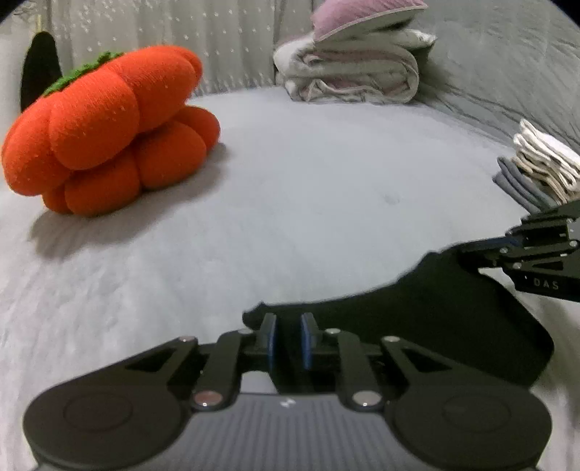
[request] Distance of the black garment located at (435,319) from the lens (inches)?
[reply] 7.4 in
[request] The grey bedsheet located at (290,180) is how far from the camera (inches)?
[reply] 15.4 in
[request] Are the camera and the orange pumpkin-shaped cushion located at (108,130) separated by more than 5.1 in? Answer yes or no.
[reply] yes
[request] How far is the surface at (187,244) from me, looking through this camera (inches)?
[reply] 11.3 in
